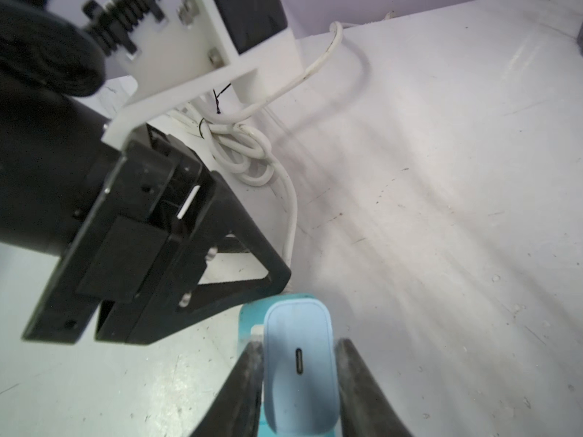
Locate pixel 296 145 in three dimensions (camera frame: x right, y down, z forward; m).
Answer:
(0.005, -0.064, 0.231)

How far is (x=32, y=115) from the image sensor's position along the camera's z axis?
7.7 centimetres

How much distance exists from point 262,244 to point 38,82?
0.309 feet

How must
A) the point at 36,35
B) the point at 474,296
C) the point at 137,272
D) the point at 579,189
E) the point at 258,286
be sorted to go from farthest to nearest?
the point at 579,189 > the point at 474,296 > the point at 258,286 > the point at 137,272 > the point at 36,35

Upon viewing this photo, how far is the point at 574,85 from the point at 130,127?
36.6cm

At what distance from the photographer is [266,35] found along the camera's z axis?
100mm

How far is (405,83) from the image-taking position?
0.823 feet

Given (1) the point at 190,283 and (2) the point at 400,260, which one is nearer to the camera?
(1) the point at 190,283

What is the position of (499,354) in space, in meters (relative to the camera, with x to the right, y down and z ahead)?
(0.126, 0.077, 0.148)

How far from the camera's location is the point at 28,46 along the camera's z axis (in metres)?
0.066

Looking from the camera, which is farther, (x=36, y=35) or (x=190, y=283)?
(x=190, y=283)

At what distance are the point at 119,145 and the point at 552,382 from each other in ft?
0.797

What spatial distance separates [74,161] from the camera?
84mm

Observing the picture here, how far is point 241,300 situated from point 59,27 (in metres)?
0.115

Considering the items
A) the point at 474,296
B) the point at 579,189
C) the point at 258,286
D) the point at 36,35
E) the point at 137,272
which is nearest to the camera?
the point at 36,35

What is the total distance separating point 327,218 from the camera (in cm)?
19.7

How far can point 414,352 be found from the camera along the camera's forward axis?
0.153m

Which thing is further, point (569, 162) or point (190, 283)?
point (569, 162)

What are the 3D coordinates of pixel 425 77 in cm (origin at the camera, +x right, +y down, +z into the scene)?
(14.0, -13.7, 25.2)

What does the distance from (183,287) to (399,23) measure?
0.362 metres

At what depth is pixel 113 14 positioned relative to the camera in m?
0.075

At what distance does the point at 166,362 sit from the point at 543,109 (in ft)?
1.204

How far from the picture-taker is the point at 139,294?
0.093 m
